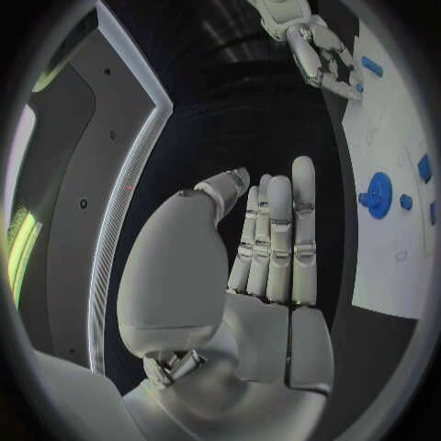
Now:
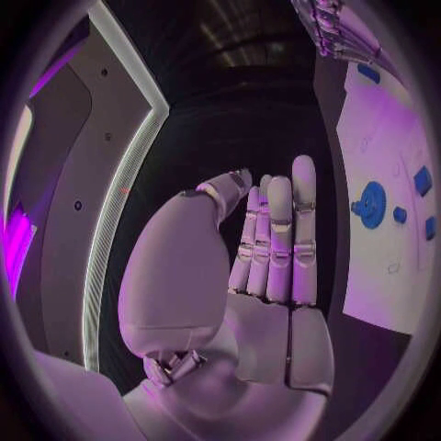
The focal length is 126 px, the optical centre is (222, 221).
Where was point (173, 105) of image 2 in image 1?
[176, 102]
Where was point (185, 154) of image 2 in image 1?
[190, 151]
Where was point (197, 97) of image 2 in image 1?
[200, 94]
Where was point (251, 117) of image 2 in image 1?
[255, 112]
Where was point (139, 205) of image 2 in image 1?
[144, 202]
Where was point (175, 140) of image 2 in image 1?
[179, 137]
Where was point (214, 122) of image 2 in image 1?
[219, 118]
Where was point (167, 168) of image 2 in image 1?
[172, 165]
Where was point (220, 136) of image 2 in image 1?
[224, 132]
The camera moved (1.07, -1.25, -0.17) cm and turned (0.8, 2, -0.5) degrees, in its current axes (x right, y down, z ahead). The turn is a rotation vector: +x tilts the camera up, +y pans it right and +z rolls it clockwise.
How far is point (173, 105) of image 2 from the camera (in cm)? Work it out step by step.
Match in image 1: (176, 102)
Lens distortion: too large to triangulate
Estimated depth ≈ 117.4 cm
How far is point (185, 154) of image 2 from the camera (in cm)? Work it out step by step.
Match in image 1: (190, 151)
Lens distortion: too large to triangulate
Estimated depth ≈ 90.9 cm
